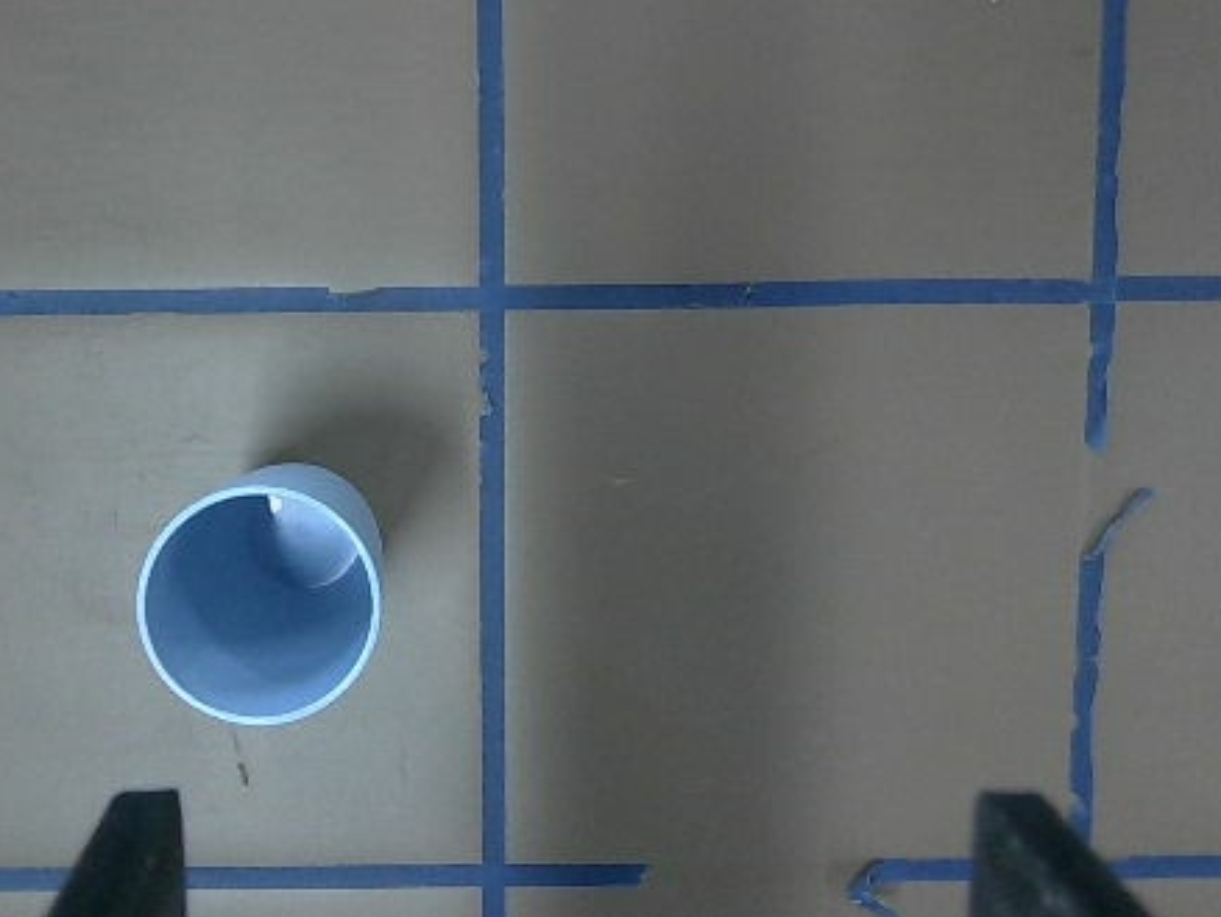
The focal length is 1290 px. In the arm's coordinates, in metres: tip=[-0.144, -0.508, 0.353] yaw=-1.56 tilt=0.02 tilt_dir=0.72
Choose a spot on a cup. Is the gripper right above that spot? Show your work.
Cup: at (257, 583)
Where the gripper would land: (508, 419)
Offset right in the image ≈ -0.101 m
Offset up in the image ≈ -0.064 m
Image right, in the arm's axes = (cos(yaw), sin(yaw)) = (cos(-1.56), sin(-1.56)) = (0.011, -1.000)
Image up, in the arm's axes = (-sin(yaw), cos(yaw)) = (1.000, 0.011)
Move = offset right * image right + offset up * image up = -0.101 * (0.011, -1.000) + (-0.064) * (1.000, 0.011) = (-0.065, 0.100) m
Target = tip + move = (-0.144, -0.508) + (-0.065, 0.100) = (-0.209, -0.408) m
Distance to move = sqrt((-0.065)^2 + 0.100^2) = 0.119 m
Lined up (within 0.02 m)? 0.119 >= 0.02, so no
